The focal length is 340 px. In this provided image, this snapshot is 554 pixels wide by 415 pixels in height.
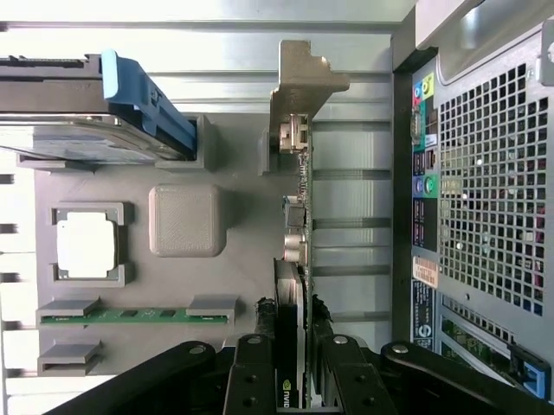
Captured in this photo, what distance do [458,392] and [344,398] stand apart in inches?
1.21

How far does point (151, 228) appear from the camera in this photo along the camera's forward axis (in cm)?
13.5

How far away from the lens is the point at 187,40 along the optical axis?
27.4 cm

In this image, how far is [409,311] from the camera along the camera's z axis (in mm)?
271

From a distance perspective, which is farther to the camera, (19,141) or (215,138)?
(215,138)

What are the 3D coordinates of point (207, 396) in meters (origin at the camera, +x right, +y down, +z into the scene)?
(-0.020, 0.052, 0.096)

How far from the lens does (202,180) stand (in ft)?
0.891

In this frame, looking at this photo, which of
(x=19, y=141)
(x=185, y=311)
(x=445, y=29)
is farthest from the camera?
(x=185, y=311)

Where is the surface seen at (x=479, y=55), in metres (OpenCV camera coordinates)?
(0.111, -0.085, 0.184)

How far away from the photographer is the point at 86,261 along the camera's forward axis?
255mm

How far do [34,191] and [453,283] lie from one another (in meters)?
0.319

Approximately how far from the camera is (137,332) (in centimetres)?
27.4

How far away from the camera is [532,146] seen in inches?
5.92

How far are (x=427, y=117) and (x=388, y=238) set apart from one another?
10.1 centimetres

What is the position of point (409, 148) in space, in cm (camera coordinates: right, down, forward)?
(10.4, -4.9, 26.4)

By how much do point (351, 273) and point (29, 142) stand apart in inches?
9.32

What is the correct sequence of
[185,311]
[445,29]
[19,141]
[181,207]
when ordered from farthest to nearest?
[185,311]
[445,29]
[19,141]
[181,207]

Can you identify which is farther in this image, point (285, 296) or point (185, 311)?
point (185, 311)

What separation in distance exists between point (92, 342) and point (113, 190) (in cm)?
12.4

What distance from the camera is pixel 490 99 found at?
17.6cm

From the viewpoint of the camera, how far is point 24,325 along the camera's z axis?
27.9 centimetres

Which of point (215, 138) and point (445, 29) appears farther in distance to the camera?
point (215, 138)

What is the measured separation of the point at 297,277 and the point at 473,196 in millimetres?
122
